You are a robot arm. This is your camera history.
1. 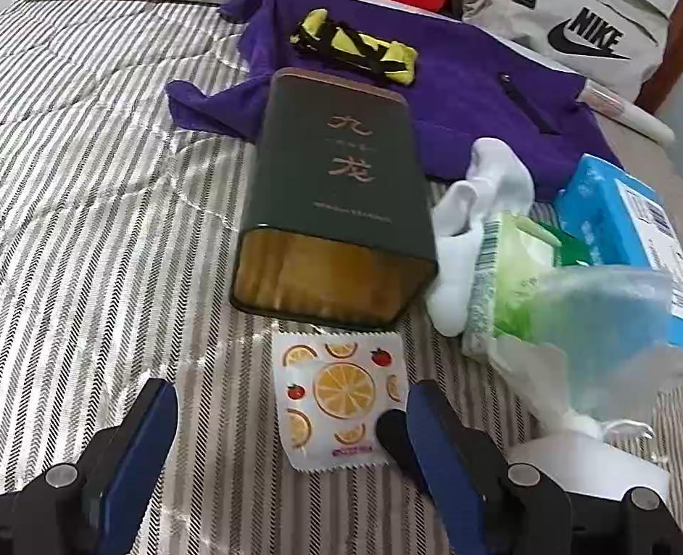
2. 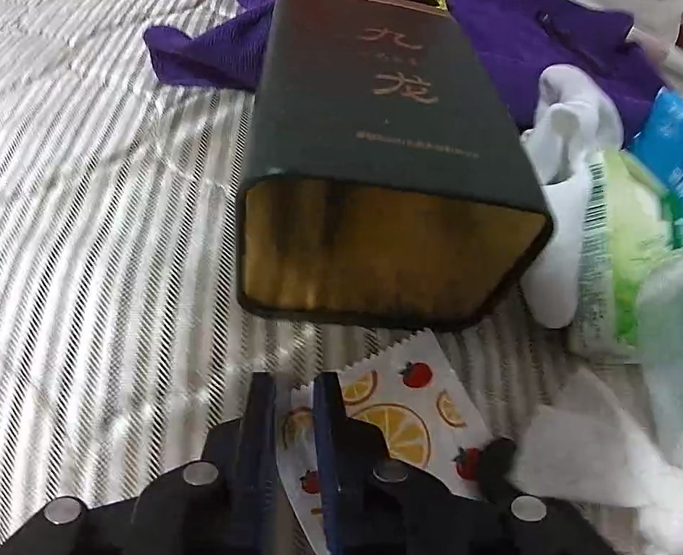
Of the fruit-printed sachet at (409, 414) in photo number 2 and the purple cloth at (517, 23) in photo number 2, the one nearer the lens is the fruit-printed sachet.
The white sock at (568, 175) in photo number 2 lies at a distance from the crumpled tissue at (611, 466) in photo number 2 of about 9.8cm.
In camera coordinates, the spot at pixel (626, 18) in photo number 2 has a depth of 30.2cm.
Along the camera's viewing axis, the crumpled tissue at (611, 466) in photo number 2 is 12.2cm out.
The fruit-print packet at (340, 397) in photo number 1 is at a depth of 19.5cm.
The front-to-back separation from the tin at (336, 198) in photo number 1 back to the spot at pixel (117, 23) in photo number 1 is 14.6cm.
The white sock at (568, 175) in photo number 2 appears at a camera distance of 13.2cm.
